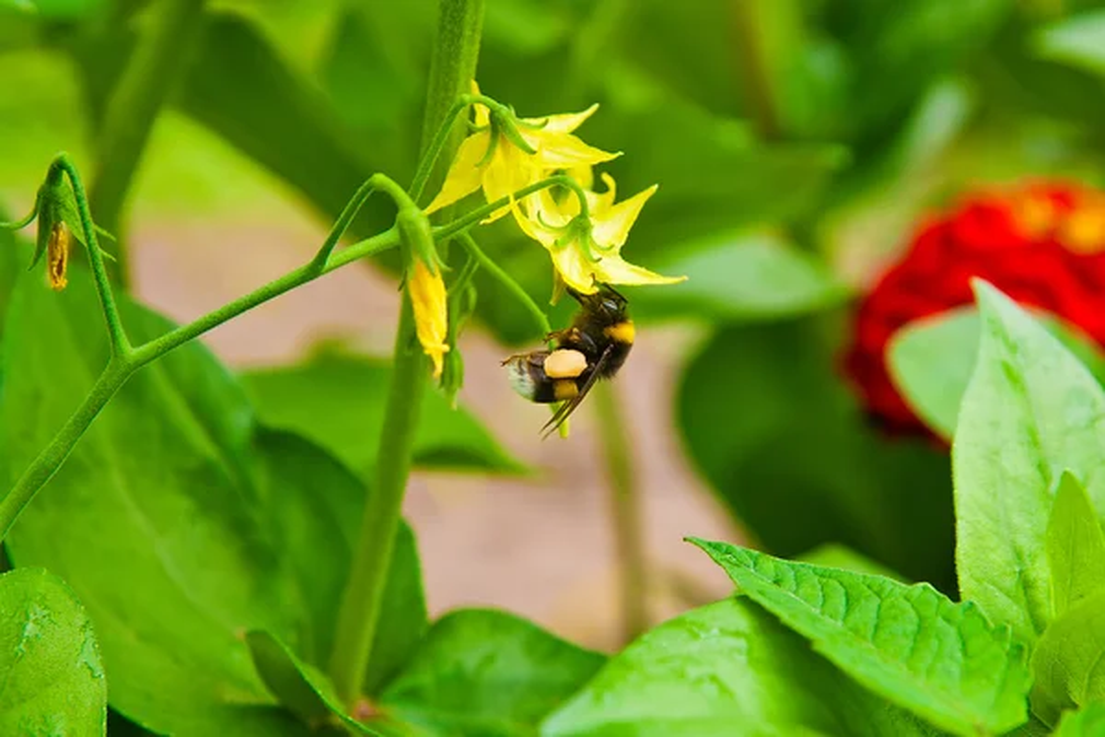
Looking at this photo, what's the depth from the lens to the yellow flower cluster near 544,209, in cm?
19.4 cm, roughly.
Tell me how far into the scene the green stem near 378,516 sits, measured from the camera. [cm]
About 21.5 cm from the camera.
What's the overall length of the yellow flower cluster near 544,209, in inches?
It's about 0.9 in long.
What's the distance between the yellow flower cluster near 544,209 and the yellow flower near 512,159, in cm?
About 0.6 cm.
